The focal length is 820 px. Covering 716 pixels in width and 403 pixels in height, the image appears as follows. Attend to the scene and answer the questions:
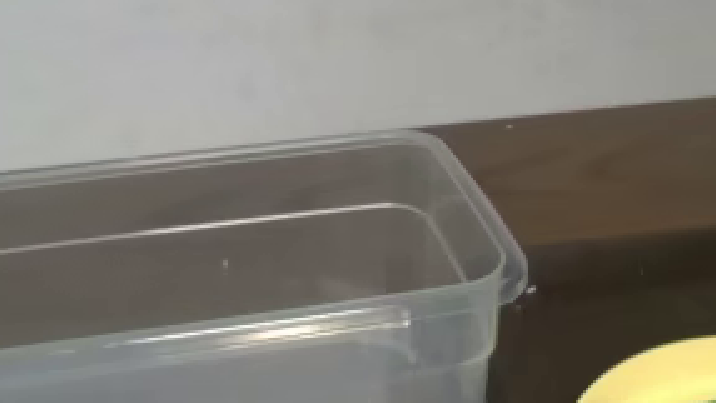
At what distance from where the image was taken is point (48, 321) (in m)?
0.37

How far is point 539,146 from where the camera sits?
23.13 inches

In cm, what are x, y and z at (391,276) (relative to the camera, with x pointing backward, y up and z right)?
(-37.3, -3.5, 1.5)

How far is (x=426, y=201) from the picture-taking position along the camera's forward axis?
34.5 centimetres

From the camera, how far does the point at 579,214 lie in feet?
1.65

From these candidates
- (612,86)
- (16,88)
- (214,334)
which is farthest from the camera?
(612,86)

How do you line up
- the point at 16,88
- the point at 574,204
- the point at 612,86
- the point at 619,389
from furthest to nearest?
the point at 612,86
the point at 16,88
the point at 574,204
the point at 619,389

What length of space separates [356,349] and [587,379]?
5.98 inches

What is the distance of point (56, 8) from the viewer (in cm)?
54.3

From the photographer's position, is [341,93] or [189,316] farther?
[341,93]

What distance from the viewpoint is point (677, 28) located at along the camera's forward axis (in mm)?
625

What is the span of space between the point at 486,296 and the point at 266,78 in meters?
0.37

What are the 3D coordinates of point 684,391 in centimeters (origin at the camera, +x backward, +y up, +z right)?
(-35.0, -8.3, 14.1)

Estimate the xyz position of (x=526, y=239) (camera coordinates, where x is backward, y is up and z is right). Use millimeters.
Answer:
(-476, -23, 98)

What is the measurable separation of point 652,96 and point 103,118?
0.41m

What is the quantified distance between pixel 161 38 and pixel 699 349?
39.4cm

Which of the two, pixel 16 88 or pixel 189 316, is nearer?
pixel 189 316

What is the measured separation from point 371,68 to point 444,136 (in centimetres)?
7.3

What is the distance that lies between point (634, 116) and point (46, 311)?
45.6cm

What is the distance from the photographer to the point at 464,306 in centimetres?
25.5

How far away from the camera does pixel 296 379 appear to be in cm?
25.5

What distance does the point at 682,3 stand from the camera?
2.023ft

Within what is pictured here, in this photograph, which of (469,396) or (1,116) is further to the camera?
(1,116)
